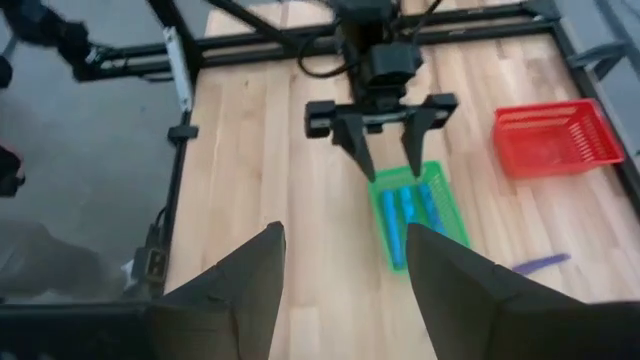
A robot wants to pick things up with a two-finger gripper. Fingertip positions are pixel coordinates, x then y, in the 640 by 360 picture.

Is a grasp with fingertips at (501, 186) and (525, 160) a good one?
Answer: Yes

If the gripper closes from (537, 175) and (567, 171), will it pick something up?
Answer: No

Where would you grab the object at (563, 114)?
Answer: [[547, 160], [558, 187]]

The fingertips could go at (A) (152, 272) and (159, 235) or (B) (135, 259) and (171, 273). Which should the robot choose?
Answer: B

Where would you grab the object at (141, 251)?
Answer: [[130, 265], [172, 280]]

